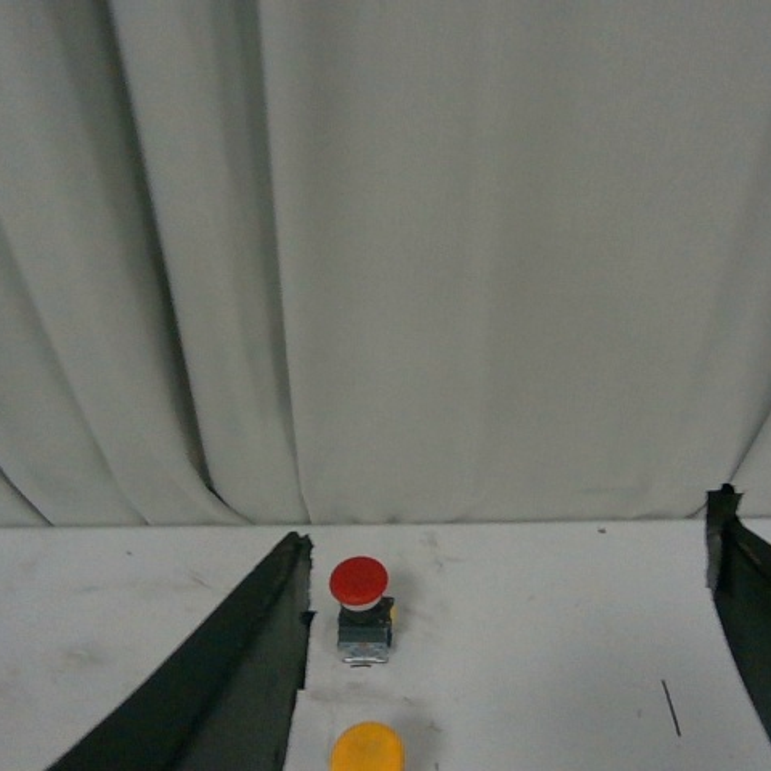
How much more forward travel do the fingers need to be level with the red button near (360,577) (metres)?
Approximately 0.217 m.
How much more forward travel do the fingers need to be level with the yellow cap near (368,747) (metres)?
Approximately 0.113 m.
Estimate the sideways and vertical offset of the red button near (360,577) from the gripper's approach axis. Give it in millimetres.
The in-plane displacement from the gripper axis to the red button near (360,577) amounts to 52 mm left and 235 mm down.
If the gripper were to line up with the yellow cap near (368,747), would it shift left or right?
Easy: left.
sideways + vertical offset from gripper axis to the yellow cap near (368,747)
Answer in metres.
It's 0.038 m left and 0.246 m down in the gripper's frame.
